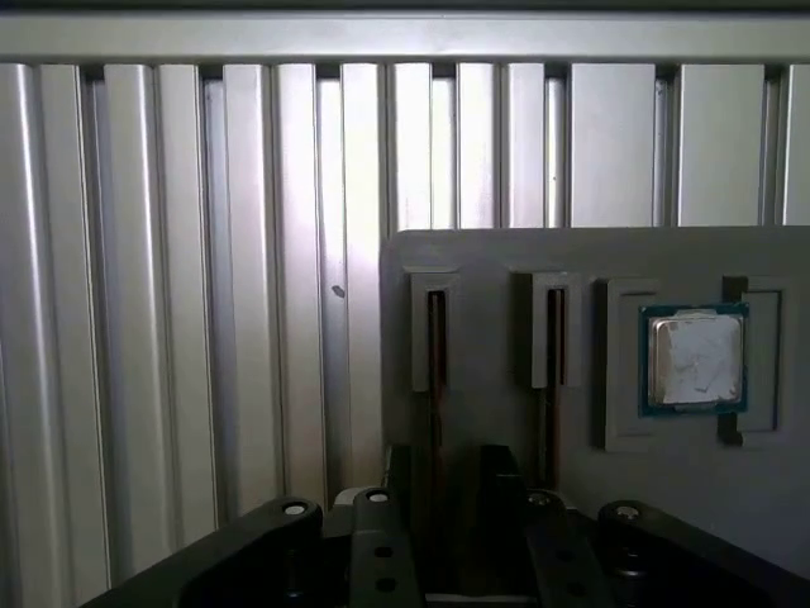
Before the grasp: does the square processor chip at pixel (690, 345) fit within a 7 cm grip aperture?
yes
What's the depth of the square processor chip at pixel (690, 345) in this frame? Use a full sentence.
Looking through the camera, the square processor chip at pixel (690, 345) is about 0.163 m away.
